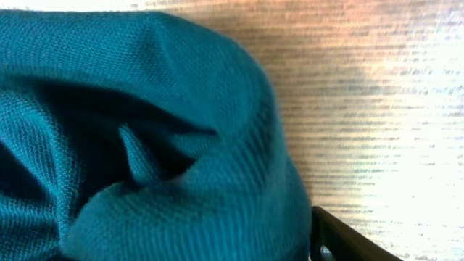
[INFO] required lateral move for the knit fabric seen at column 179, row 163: left
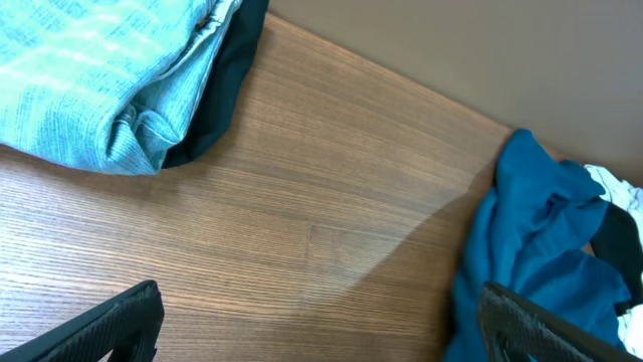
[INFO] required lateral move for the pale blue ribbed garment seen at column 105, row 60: left
